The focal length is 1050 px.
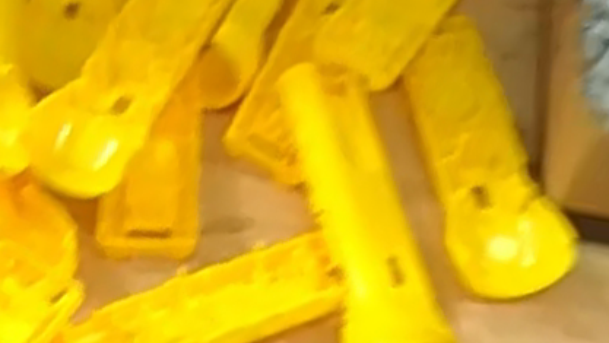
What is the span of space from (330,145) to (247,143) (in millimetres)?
45

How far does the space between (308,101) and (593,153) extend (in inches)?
4.89

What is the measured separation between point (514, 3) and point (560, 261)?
20.2cm

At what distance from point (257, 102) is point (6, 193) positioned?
0.12 metres

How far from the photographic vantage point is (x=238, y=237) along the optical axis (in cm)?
47.5

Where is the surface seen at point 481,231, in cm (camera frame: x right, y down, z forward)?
(7.8, 2.7, 47.1)

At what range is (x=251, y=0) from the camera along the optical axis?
1.683ft

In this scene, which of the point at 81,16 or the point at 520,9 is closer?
the point at 81,16

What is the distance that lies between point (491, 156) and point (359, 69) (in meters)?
0.07

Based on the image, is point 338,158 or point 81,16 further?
point 81,16

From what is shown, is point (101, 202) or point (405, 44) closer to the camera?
point (101, 202)

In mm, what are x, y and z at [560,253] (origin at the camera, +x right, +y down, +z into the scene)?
(110, 35, 457)

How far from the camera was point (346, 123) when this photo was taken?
47.3cm

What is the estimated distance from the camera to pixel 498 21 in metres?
0.60

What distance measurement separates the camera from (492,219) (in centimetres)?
47.5

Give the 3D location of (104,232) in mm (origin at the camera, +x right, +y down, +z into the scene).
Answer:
(-87, 27, 451)

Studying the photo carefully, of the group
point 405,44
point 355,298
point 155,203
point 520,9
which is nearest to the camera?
point 355,298

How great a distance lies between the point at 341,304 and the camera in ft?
1.40

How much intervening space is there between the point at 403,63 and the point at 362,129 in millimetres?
52

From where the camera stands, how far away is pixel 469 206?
1.570ft

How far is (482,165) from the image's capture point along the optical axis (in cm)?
49.5

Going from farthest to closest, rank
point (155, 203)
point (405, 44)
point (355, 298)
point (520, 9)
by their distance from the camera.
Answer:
1. point (520, 9)
2. point (405, 44)
3. point (155, 203)
4. point (355, 298)

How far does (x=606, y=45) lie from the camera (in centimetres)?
50.6
